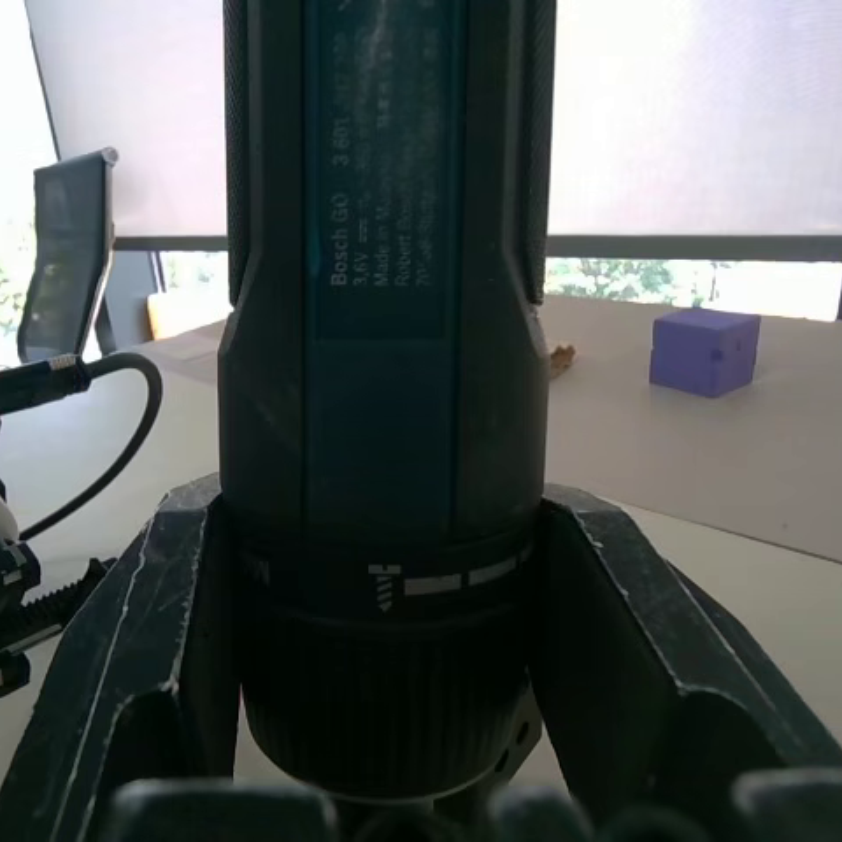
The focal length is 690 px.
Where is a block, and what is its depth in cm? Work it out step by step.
Position in the image: (702, 355)
Opposite edges: (652, 346), (755, 359)
Apparent size = √((755 - 652)² + (359 - 346)²) = 104 px
Physical size ≈ 7.1 cm
Distance = focal length × physical size / apparent size = 690 × 7.1 / 104 = 47.1 cm
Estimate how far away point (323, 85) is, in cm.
6.6
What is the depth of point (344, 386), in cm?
6.9
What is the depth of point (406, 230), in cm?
6.7
